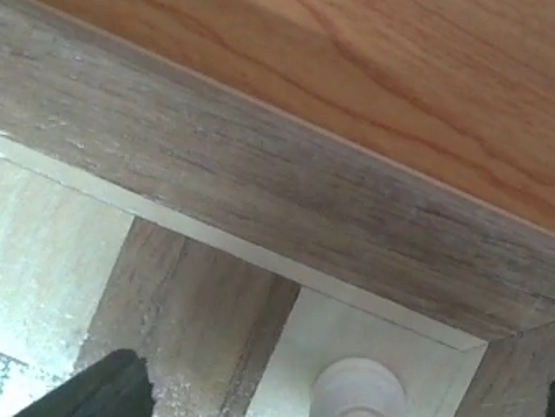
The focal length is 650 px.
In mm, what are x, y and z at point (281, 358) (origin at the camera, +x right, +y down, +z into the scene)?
(1, 25, 111)

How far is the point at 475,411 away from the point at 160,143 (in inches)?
2.75

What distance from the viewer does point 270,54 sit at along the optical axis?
12.7 cm

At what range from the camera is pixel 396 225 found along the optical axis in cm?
10.6

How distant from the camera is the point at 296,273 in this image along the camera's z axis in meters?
0.108

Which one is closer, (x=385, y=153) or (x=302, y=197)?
(x=302, y=197)

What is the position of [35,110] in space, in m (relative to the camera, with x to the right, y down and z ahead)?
(-0.038, -0.016, 0.107)

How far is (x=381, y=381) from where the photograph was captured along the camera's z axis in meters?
0.104

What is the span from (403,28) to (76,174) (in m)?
0.067

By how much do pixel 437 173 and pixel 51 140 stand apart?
0.236ft

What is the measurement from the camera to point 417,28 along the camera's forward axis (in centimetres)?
12.4

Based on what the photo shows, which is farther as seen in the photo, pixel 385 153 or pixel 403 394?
pixel 385 153

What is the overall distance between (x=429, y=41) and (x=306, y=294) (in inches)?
2.20

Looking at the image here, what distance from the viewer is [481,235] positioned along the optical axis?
105 millimetres

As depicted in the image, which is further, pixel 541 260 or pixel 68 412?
pixel 541 260

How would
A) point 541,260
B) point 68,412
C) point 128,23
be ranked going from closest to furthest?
point 68,412
point 541,260
point 128,23

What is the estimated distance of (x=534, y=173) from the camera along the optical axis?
12.6 cm

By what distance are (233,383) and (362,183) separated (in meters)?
0.040

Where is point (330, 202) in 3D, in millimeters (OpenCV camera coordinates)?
(9, -1, 106)

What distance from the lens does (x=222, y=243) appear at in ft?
0.355

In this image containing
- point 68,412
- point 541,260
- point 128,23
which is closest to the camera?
point 68,412

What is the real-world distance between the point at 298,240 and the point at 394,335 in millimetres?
23

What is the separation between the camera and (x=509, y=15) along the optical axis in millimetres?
122
